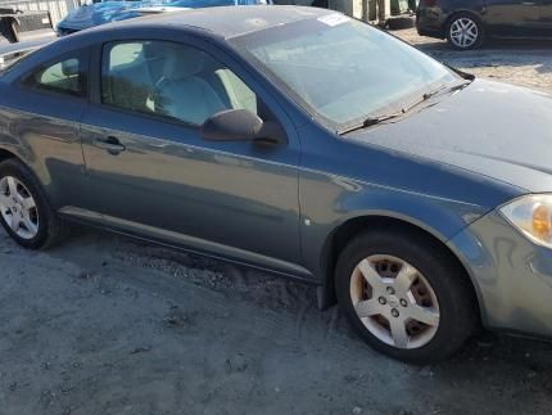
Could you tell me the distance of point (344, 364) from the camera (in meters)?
3.36

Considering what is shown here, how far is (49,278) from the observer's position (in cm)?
458

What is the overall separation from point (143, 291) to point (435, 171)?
2107mm

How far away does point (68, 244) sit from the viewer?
199 inches

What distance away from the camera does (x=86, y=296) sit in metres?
4.29

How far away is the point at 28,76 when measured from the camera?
4667 mm

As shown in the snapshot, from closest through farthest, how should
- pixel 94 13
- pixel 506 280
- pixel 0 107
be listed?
pixel 506 280 < pixel 0 107 < pixel 94 13

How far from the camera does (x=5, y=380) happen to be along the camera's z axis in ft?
11.6

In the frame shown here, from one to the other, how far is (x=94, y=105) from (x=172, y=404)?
1.91 m

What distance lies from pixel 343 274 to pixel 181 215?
1066 millimetres

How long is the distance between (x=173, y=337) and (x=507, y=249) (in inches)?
73.1

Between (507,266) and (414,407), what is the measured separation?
0.75 meters

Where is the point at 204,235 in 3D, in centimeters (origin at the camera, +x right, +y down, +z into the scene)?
(-39, 15, 385)

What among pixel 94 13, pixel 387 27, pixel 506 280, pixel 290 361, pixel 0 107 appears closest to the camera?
pixel 506 280

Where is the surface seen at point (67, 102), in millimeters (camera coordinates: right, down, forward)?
(-1294, -657, 4386)

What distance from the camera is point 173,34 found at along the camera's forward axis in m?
3.92

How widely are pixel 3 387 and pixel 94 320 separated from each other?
64 cm

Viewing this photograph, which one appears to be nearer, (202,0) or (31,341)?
(31,341)

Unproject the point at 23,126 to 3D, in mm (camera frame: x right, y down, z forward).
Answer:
(-1639, -530, 4620)

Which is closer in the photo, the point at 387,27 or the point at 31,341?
the point at 31,341

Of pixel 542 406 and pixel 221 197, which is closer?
pixel 542 406

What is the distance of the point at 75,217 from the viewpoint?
4.60 metres

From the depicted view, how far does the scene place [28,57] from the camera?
4759 millimetres
